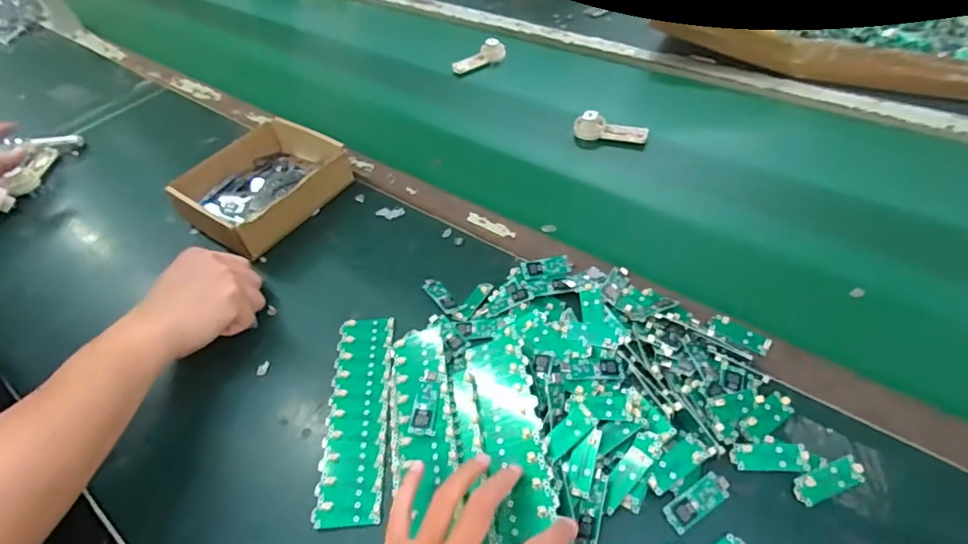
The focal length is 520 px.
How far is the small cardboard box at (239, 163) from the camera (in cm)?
63.2
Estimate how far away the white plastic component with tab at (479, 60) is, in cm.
83.4
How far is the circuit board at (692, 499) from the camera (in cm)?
36.7
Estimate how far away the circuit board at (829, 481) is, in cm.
36.8
